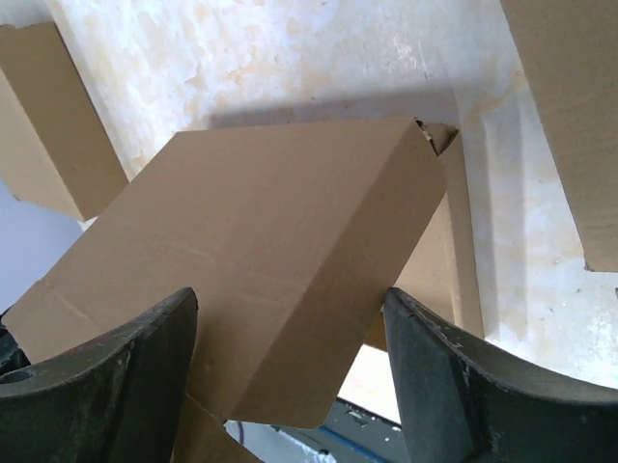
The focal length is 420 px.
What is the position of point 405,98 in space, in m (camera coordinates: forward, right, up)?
(0.201, 0.046, 0.064)

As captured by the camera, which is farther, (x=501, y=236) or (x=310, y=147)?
(x=501, y=236)

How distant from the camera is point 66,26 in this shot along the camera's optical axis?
371 mm

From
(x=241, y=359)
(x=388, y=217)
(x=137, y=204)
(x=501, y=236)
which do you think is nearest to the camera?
(x=241, y=359)

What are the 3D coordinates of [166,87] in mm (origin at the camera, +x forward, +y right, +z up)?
(320, -110, 112)

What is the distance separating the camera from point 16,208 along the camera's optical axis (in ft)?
2.082

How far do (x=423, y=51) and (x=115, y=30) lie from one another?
26.0 cm

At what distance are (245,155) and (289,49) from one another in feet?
0.227

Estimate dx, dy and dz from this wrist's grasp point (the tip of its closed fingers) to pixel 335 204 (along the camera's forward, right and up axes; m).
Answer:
(0.002, 0.016, 0.031)

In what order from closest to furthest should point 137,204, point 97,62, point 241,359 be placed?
1. point 241,359
2. point 137,204
3. point 97,62

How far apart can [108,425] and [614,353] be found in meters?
0.221

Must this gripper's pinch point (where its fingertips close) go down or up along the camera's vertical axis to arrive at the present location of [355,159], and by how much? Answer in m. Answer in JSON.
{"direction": "up", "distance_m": 0.049}

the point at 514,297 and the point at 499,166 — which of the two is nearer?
the point at 499,166

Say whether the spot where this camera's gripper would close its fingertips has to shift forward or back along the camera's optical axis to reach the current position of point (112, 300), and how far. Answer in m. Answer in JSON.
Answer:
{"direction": "forward", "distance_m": 0.039}

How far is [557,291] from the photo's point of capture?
0.201 m

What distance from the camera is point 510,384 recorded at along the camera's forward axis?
65 millimetres

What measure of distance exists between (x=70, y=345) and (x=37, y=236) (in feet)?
1.906

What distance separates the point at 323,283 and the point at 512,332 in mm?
148

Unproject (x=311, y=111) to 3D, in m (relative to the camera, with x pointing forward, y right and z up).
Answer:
(0.241, 0.001, 0.069)

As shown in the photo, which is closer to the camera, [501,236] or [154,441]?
[154,441]

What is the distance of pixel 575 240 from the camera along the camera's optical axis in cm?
18.3

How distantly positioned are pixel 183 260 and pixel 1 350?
144 millimetres

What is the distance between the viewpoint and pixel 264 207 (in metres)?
0.171

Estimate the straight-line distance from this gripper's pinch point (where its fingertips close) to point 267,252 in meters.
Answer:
0.017

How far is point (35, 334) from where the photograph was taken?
204 mm

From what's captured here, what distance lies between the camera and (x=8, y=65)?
35.5 cm

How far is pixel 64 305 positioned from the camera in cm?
20.8
